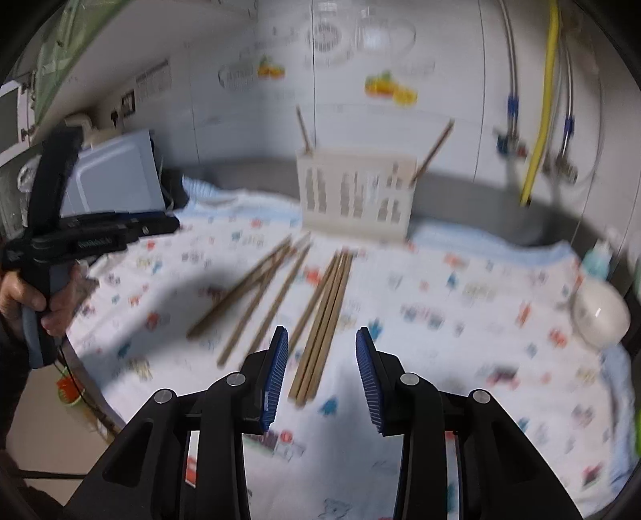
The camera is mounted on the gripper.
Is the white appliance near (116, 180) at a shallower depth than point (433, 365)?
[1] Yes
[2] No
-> 2
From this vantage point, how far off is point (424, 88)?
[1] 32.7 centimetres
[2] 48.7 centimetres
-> 1
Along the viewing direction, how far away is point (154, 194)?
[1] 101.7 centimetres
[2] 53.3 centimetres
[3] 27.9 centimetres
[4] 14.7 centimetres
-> 2
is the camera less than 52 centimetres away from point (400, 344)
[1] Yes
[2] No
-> 1
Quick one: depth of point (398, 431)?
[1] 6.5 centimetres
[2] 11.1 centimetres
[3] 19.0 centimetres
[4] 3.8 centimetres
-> 1
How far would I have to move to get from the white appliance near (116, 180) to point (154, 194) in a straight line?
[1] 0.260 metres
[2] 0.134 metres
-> 2
